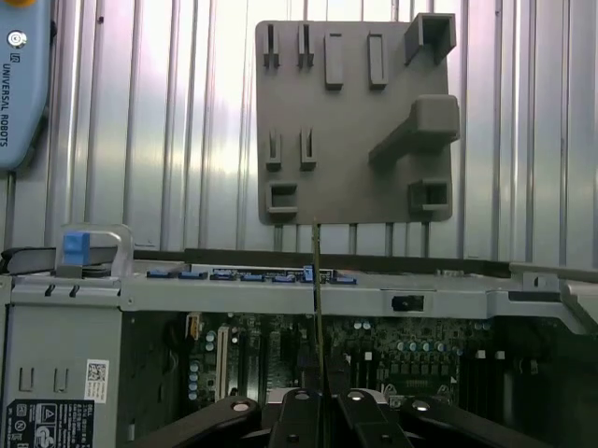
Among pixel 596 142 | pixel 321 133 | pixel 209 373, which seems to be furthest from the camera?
pixel 596 142

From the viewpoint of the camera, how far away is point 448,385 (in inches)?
14.83

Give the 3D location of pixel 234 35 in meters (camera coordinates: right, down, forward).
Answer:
(-0.067, -0.209, 0.397)

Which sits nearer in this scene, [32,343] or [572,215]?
[32,343]

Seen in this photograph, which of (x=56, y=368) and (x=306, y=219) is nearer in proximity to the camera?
(x=56, y=368)

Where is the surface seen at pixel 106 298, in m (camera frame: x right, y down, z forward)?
(-0.112, 0.041, 0.216)

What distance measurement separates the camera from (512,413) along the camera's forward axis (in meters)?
0.37

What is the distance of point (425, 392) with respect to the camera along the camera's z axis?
0.38 meters

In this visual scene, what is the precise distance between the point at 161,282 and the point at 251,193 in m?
0.19

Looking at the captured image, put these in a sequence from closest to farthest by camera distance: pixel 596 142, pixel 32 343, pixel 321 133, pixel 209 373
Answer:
pixel 32 343 < pixel 209 373 < pixel 321 133 < pixel 596 142

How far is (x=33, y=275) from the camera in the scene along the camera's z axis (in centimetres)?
22.2

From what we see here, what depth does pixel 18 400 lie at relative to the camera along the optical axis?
0.21 m

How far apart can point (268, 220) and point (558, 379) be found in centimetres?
29.7

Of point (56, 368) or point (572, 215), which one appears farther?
point (572, 215)

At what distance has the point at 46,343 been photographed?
0.22 m

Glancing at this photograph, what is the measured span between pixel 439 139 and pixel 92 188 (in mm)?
338

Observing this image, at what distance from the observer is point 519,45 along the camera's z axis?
415mm

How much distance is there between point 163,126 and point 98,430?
28.6 cm

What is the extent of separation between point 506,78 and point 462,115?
0.223 feet

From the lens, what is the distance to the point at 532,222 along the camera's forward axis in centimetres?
40.7

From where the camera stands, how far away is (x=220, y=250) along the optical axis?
372 mm

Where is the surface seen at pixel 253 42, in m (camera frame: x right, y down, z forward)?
(-0.047, -0.202, 0.398)

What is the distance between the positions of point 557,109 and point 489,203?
0.14 m
